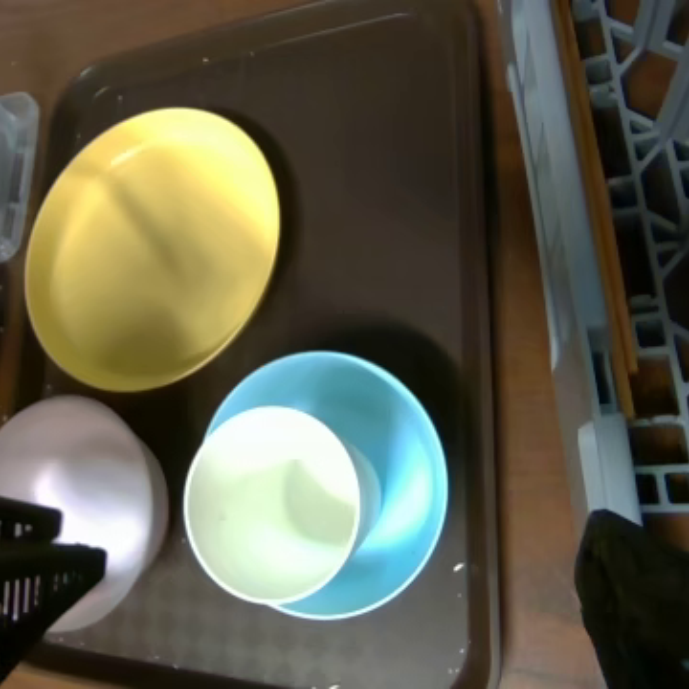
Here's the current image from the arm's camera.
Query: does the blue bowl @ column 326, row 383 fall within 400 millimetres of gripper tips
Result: yes
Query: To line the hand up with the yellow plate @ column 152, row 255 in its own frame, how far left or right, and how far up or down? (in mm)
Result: 71 to the left, then 45 down
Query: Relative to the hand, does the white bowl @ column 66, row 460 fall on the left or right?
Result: left
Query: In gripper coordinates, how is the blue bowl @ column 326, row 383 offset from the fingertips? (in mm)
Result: 33 to the right, then 78 down, then 205 forward
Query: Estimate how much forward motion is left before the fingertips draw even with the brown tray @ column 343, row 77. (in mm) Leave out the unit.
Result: 337
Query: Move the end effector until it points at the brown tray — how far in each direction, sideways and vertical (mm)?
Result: 49 to the right, then 61 up
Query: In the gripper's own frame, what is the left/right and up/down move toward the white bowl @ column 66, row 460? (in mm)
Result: 115 to the left, then 145 down
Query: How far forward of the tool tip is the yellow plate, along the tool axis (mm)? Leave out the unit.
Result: 317
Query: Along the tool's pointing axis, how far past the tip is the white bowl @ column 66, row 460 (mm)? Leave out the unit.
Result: 232
